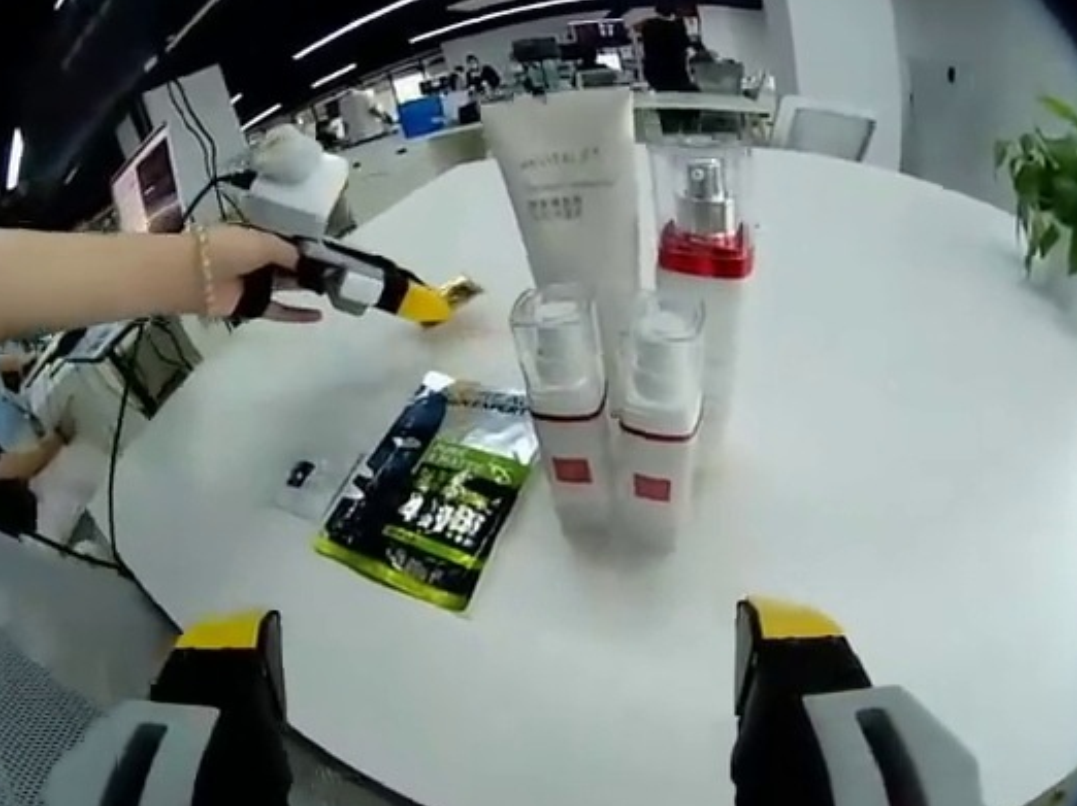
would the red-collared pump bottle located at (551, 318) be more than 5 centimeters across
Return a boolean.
False
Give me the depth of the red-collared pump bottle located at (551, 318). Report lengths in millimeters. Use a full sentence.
The distance between the lens and the red-collared pump bottle located at (551, 318) is 142 millimeters.
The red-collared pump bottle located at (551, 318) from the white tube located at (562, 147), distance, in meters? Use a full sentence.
The red-collared pump bottle located at (551, 318) and the white tube located at (562, 147) are 0.072 meters apart.
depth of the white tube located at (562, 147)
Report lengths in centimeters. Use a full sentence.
Measured from the camera, the white tube located at (562, 147) is 14.3 centimeters away.
